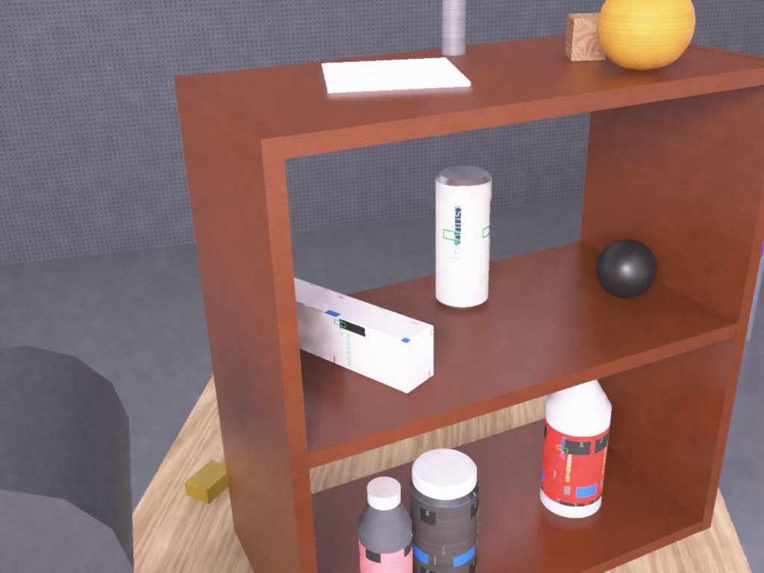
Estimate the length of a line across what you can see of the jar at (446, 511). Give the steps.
Physical span ≈ 6.3 cm
Edges: (409, 511), (477, 511)
Span in pixels = 477 - 409 = 68 px
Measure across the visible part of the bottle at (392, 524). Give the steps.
Physical span ≈ 4.8 cm
Edges: (358, 524), (411, 524)
Span in pixels = 411 - 358 = 53 px
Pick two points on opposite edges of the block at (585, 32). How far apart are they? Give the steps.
Physical span ≈ 3.9 cm
Edges: (585, 13), (585, 60)
Span in pixels = 60 - 13 = 47 px
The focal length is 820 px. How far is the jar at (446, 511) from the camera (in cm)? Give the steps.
Distance from the camera = focal length · physical span / span in pixels = 820 · 6.3 / 68 = 76.0 cm
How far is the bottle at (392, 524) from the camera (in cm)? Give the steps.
Distance from the camera = focal length · physical span / span in pixels = 820 · 4.8 / 53 = 74.3 cm
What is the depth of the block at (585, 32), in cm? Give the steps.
Distance from the camera = focal length · physical span / span in pixels = 820 · 3.9 / 47 = 68.0 cm
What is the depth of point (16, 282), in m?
3.342
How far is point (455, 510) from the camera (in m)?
0.742
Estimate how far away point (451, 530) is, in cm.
75.2
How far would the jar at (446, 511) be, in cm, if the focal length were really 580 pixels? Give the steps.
Distance from the camera = focal length · physical span / span in pixels = 580 · 6.3 / 68 = 53.7 cm
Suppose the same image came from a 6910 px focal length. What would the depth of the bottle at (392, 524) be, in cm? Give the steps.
Distance from the camera = focal length · physical span / span in pixels = 6910 · 4.8 / 53 = 625.8 cm
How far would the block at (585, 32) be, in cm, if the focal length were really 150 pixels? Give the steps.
Distance from the camera = focal length · physical span / span in pixels = 150 · 3.9 / 47 = 12.4 cm
